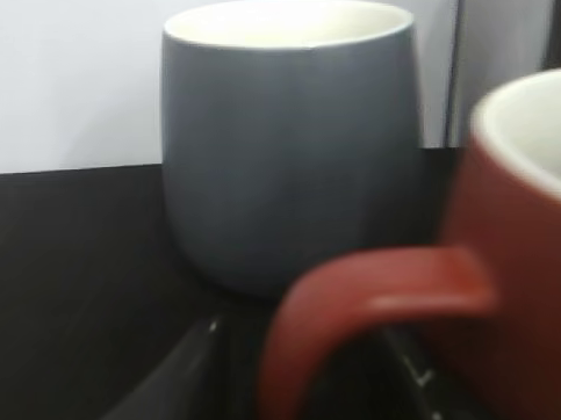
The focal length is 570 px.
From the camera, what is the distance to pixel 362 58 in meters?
0.159

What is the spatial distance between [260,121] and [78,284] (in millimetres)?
90

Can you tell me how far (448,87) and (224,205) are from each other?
176 mm

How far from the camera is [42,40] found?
0.894 ft

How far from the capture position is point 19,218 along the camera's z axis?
0.240m

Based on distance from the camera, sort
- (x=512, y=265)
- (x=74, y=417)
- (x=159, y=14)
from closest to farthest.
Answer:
(x=512, y=265) → (x=74, y=417) → (x=159, y=14)

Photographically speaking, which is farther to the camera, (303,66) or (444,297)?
(303,66)

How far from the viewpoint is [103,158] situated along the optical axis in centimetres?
29.8

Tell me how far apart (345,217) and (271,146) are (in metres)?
0.031

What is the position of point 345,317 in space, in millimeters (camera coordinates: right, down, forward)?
(9, 15, 82)

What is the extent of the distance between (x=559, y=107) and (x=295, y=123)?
66 millimetres

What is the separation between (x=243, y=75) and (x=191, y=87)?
1.9 centimetres

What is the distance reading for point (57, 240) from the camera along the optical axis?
0.223 metres

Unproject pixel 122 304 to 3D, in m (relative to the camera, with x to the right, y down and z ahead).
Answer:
(-0.051, 0.031, 0.185)

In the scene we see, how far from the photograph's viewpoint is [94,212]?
0.241 metres

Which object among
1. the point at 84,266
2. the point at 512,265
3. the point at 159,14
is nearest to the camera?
the point at 512,265

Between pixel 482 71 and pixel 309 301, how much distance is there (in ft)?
0.794

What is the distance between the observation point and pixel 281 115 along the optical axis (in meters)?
0.155

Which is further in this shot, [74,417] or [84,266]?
[84,266]

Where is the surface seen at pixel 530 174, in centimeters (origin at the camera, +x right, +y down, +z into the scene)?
(3.3, -0.5, 7.6)

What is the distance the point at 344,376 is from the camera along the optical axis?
0.154 m

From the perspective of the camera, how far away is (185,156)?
0.174 meters

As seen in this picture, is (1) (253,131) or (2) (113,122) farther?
(2) (113,122)
